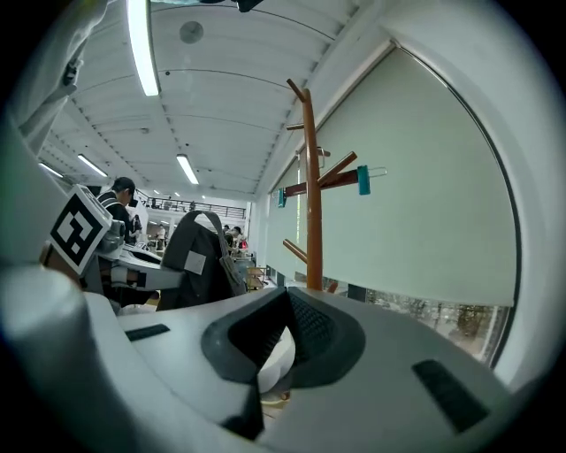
> Between the dark grey bag and the spot at pixel [393, 269], what's closest to the camera? Answer in JSON.
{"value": "dark grey bag"}
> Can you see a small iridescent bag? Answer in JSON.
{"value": false}
> Is the spot at pixel [312, 295] at a shallower depth than the spot at pixel [267, 218]? Answer in JSON.
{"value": true}
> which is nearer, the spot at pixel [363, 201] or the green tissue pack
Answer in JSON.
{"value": null}
> Compare the depth of the spot at pixel [240, 304] and the spot at pixel [203, 265]; which is closer to the camera? Answer in JSON.
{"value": "spot at pixel [240, 304]"}
